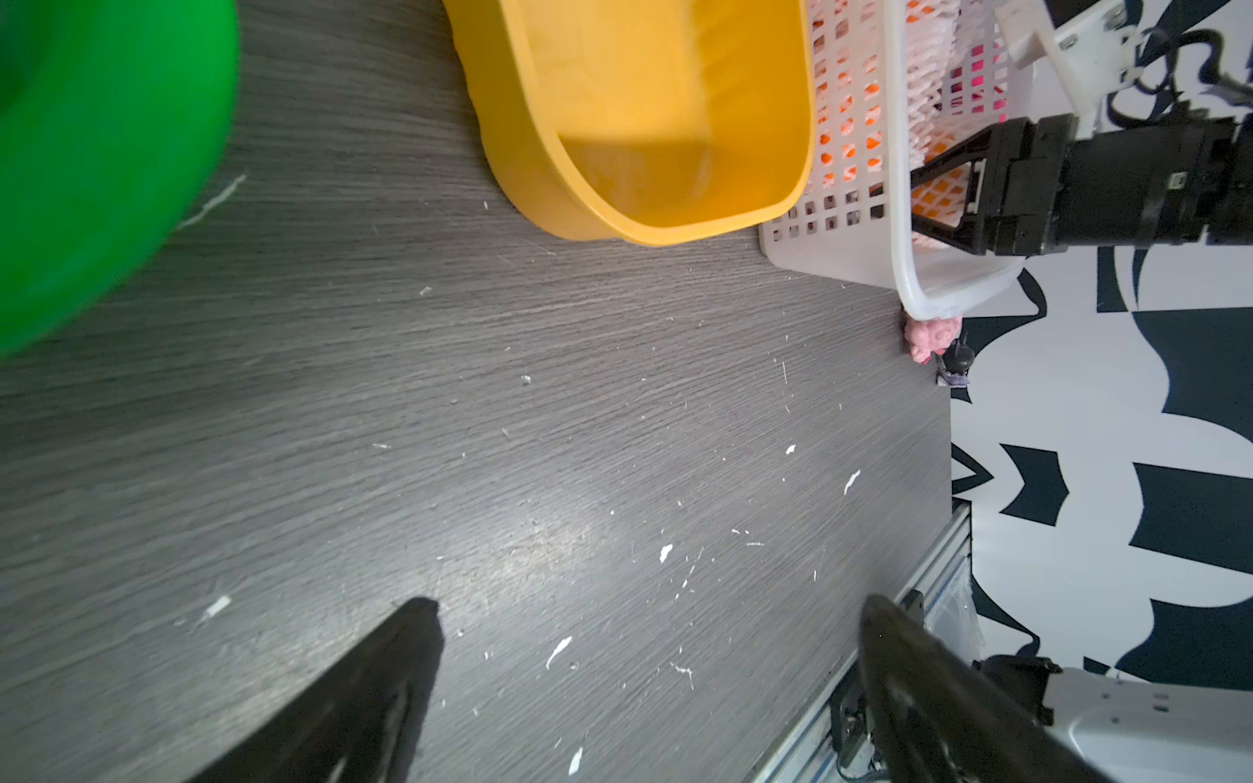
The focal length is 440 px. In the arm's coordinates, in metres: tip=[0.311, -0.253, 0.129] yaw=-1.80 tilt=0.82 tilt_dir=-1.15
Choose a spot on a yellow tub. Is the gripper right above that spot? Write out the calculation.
Yellow tub: pixel (646, 104)
Going straight down, the gripper lands at: (462, 506)
Offset right in the picture ≈ 0.090 m
Offset up in the picture ≈ 0.181 m
Picture right, in the arm's axes = (cos(yaw), sin(yaw)) = (cos(-1.80), sin(-1.80)) = (-0.227, -0.974)
Picture up, in the arm's axes = (-sin(yaw), cos(yaw)) = (0.974, -0.227)
Move = offset right * picture right + offset up * picture up = 0.090 * (-0.227, -0.974) + 0.181 * (0.974, -0.227) = (0.156, -0.129) m
New position = tip + move = (0.311, -0.253) + (0.156, -0.129) = (0.467, -0.382) m
Distance to move = sqrt(0.156^2 + (-0.129)^2) = 0.202 m
Lined up (within 0.02 m)? 0.202 >= 0.02, so no
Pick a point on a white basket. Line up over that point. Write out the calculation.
White basket: pixel (846, 235)
Going straight down, the gripper lands at: (462, 506)
Offset right in the picture ≈ 0.176 m
Offset up in the picture ≈ 0.120 m
Picture right, in the arm's axes = (cos(yaw), sin(yaw)) = (cos(-1.80), sin(-1.80)) = (-0.227, -0.974)
Picture up, in the arm's axes = (-sin(yaw), cos(yaw)) = (0.974, -0.227)
Move = offset right * picture right + offset up * picture up = 0.176 * (-0.227, -0.974) + 0.120 * (0.974, -0.227) = (0.077, -0.199) m
New position = tip + move = (0.311, -0.253) + (0.077, -0.199) = (0.388, -0.452) m
Distance to move = sqrt(0.077^2 + (-0.199)^2) = 0.213 m
Lined up before the move (within 0.02 m)? 0.213 >= 0.02, so no
